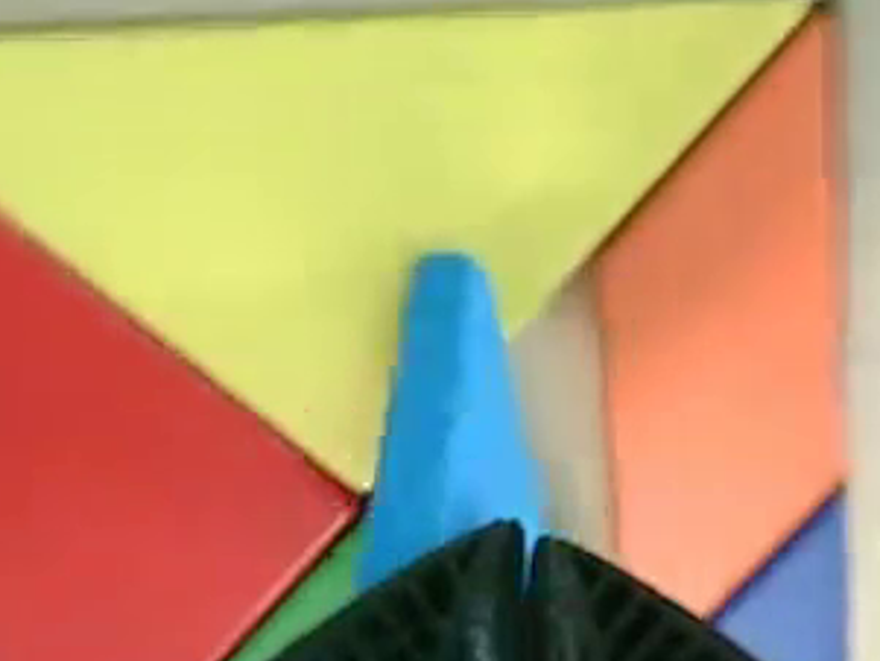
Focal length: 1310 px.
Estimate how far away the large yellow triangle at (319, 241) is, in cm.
13.3
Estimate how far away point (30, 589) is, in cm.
14.1
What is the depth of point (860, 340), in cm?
13.8
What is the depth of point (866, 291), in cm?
13.7
